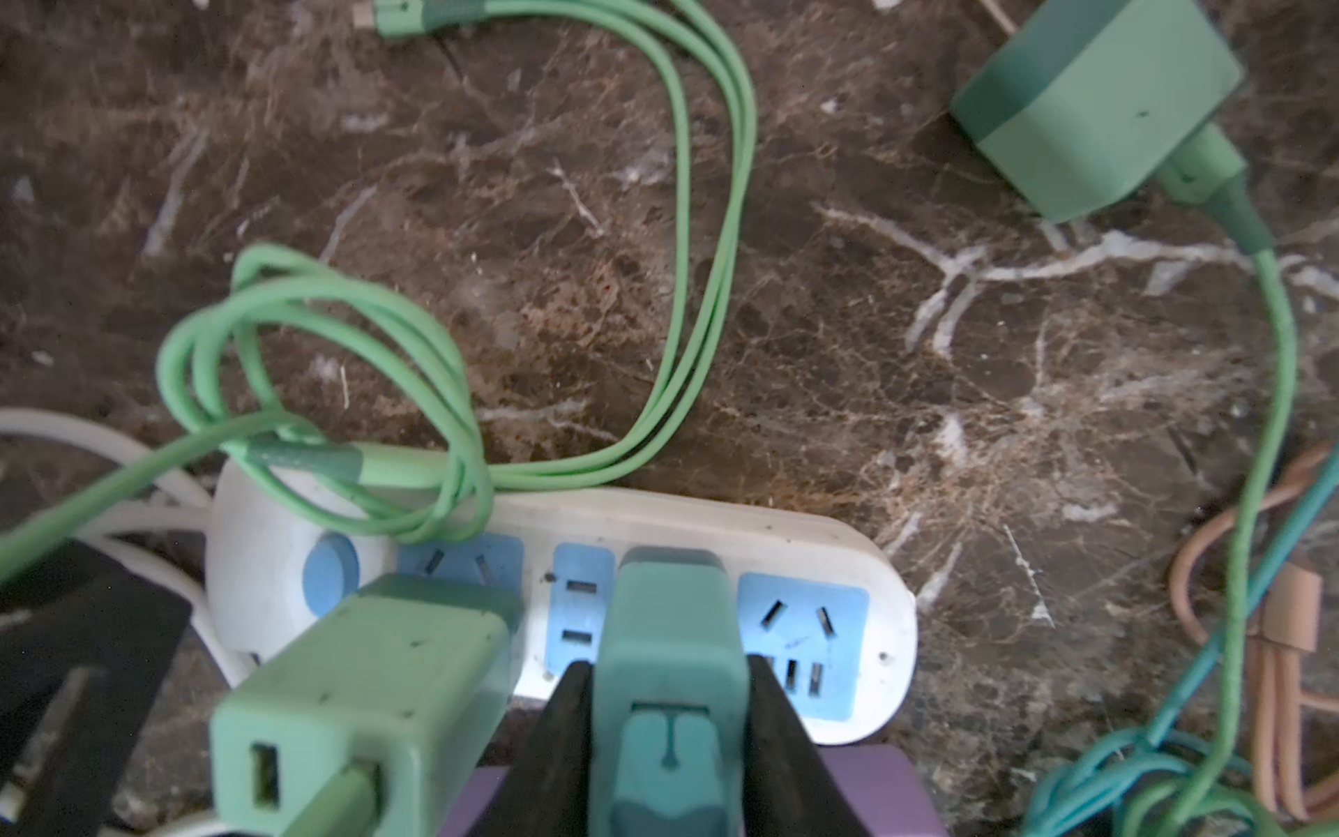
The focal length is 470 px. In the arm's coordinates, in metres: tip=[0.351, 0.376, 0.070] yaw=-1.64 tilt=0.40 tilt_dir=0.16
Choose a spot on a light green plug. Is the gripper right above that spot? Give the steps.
Light green plug: at (376, 673)
Going straight down, the gripper lands at: (663, 682)
Gap right in the image ≈ -0.052 m
Gap up in the image ≈ 0.005 m
Image right, in the arm's axes = (cos(yaw), sin(yaw)) = (cos(-1.64), sin(-1.64)) = (-0.069, -0.998)
Image up, in the arm's axes = (-sin(yaw), cos(yaw)) = (0.998, -0.069)
Move = gap right × image right + gap up × image up = -0.052 × (-0.069, -0.998) + 0.005 × (0.998, -0.069) = (0.009, 0.052) m
Goal = tip + move = (0.351, 0.376) + (0.009, 0.052) = (0.360, 0.428) m
Distance to move = √(0.009² + 0.052²) = 0.053 m
Lined up (within 0.02 m)? 0.053 ≥ 0.02, so no
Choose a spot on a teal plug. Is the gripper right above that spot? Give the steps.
Teal plug: at (671, 631)
Going straight down, the gripper lands at: (663, 682)
Gap right in the image ≈ 0.003 m
Gap up in the image ≈ 0.016 m
Image right, in the arm's axes = (cos(yaw), sin(yaw)) = (cos(-1.64), sin(-1.64)) = (-0.069, -0.998)
Image up, in the arm's axes = (-sin(yaw), cos(yaw)) = (0.998, -0.069)
Move = gap right × image right + gap up × image up = 0.003 × (-0.069, -0.998) + 0.016 × (0.998, -0.069) = (0.016, -0.004) m
Goal = tip + move = (0.351, 0.376) + (0.016, -0.004) = (0.367, 0.372) m
Distance to move = √(0.016² + (-0.004)²) = 0.016 m
Lined up (within 0.02 m)? 0.016 < 0.02, so yes
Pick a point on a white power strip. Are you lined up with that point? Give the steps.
White power strip: at (797, 536)
Going straight down, the gripper lands at: (663, 682)
Gap right in the image ≈ 0.032 m
Gap up in the image ≈ 0.017 m
Image right, in the arm's axes = (cos(yaw), sin(yaw)) = (cos(-1.64), sin(-1.64)) = (-0.069, -0.998)
Image up, in the arm's axes = (-sin(yaw), cos(yaw)) = (0.998, -0.069)
Move = gap right × image right + gap up × image up = 0.032 × (-0.069, -0.998) + 0.017 × (0.998, -0.069) = (0.015, -0.033) m
Goal = tip + move = (0.351, 0.376) + (0.015, -0.033) = (0.366, 0.343) m
Distance to move = √(0.015² + (-0.033)²) = 0.036 m
Lined up (within 0.02 m)? 0.036 ≥ 0.02, so no
